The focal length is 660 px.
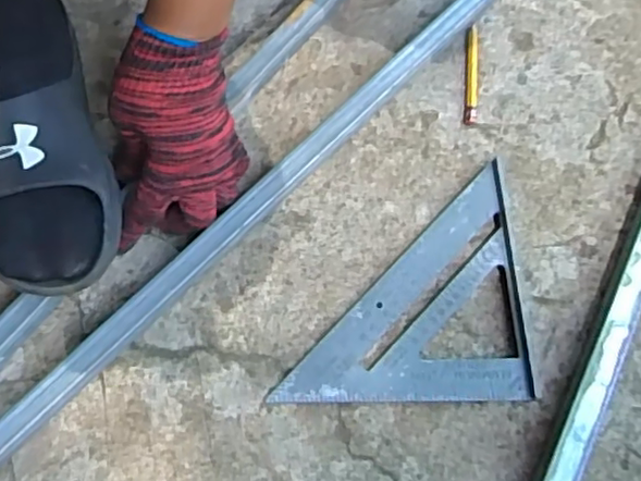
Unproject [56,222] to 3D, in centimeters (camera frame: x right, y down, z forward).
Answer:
(-17.9, -1.2, 43.0)

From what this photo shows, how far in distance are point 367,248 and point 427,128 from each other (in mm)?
115

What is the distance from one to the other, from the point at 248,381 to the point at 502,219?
22.1 cm

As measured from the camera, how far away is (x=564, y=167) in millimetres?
540

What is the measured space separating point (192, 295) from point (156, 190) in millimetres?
84

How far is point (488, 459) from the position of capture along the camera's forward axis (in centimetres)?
45.9

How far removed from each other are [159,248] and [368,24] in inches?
10.54

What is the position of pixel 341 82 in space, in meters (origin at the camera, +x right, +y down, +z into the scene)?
(0.015, -0.133, 0.556)

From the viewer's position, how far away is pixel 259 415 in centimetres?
45.7

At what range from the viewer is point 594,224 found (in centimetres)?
52.4

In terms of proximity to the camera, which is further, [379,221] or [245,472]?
[379,221]

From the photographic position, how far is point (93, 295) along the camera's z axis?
18.76 inches

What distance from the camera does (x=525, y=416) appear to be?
47.0 centimetres

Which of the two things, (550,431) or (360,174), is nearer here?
(550,431)

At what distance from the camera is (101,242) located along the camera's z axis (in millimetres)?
448

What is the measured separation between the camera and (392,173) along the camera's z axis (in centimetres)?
52.8

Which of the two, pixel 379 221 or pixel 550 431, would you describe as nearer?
pixel 550 431

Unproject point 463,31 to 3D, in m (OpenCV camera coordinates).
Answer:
(0.118, -0.179, 0.573)

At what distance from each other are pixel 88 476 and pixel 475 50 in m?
0.447

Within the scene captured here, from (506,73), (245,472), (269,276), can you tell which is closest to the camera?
(245,472)

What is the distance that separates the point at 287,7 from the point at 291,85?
82 mm

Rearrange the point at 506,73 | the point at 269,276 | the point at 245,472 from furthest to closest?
the point at 506,73, the point at 269,276, the point at 245,472

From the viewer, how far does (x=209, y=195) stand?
47.3 cm
